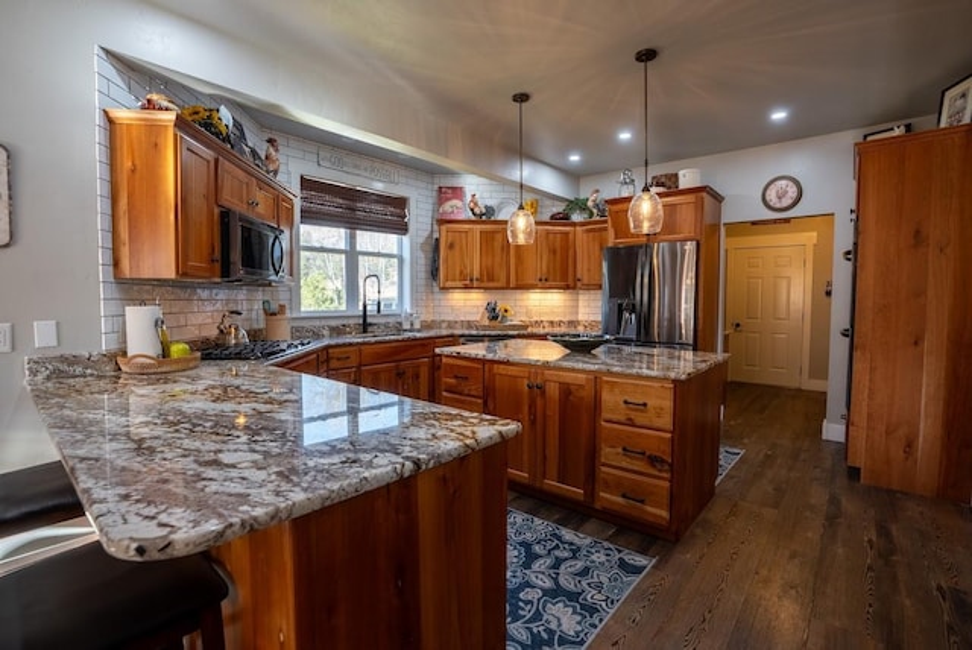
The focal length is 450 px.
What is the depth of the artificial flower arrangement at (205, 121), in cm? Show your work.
Edges: (181, 108), (230, 139)
Physical span ≈ 31.4 cm
Apparent span = √((230 − 181)² + (139 − 108)²) = 58 px
Distance = focal length × physical span ÷ apparent span = 450 × 31.4 ÷ 58 = 243.6 cm
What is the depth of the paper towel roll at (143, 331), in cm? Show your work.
Edges: (143, 305), (143, 355)
Physical span ≈ 23.6 cm
Apparent span = 355 − 305 = 50 px
Distance = focal length × physical span ÷ apparent span = 450 × 23.6 ÷ 50 = 212.4 cm
